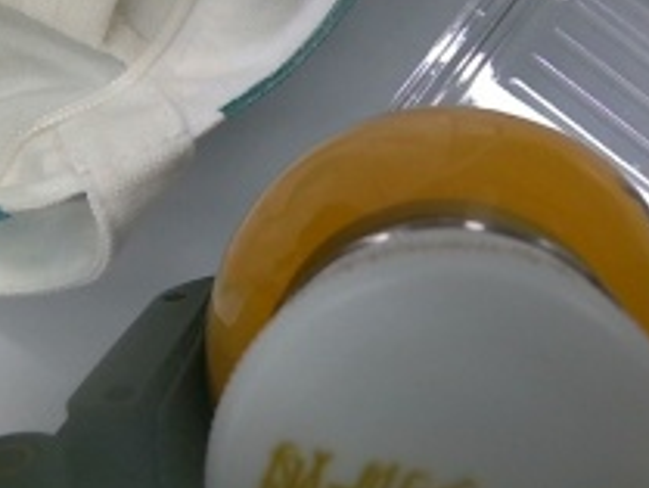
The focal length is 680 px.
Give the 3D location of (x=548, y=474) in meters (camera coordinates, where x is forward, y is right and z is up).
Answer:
(0.056, 0.019, -0.020)

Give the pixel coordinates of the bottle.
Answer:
(448, 203)

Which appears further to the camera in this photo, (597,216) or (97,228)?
(97,228)

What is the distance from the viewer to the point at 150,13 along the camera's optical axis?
0.15m

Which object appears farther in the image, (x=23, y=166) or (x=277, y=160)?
(x=277, y=160)

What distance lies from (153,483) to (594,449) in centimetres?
4.4

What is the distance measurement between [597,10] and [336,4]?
4.03 inches

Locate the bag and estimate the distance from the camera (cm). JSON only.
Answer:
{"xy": [10, 48], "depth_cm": 16.6}

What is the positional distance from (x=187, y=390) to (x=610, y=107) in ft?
0.57

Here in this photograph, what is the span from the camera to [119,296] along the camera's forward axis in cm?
23.3

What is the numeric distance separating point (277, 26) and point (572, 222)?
0.313 feet

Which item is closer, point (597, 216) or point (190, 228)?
point (597, 216)

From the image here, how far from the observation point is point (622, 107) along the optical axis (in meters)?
0.20

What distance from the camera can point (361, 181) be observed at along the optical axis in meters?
0.07

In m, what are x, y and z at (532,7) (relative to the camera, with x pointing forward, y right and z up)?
(0.208, 0.065, 0.073)

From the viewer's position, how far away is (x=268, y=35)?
0.490ft

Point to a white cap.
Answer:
(458, 486)

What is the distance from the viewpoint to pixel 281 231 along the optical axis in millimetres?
78

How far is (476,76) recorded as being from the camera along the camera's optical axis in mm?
211

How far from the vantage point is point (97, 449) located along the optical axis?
2.76 inches
